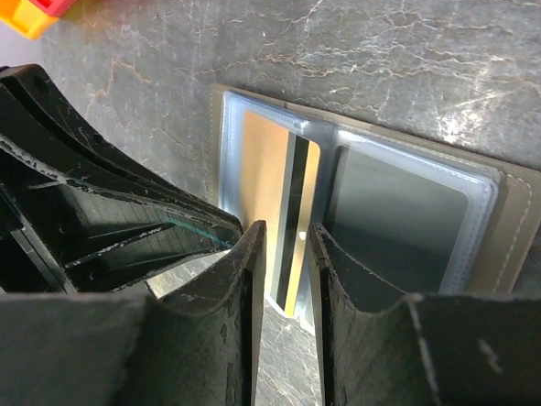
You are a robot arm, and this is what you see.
The distance separating the yellow bin at 19,12 from the fingertips is 408 mm.
